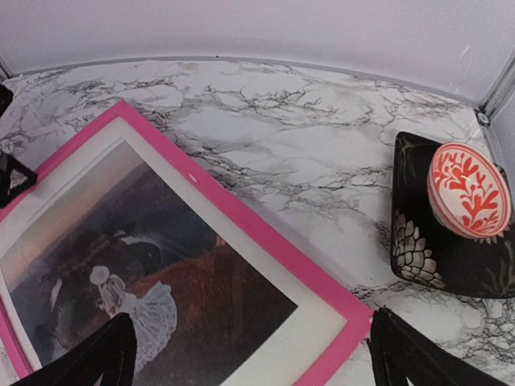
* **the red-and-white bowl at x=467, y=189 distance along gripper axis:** 17.7 centimetres.
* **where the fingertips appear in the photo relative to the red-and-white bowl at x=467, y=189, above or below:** Below.
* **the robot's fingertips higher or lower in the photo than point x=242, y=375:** Higher.
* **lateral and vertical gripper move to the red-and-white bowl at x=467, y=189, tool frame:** Right 26.4 centimetres; down 2.7 centimetres.
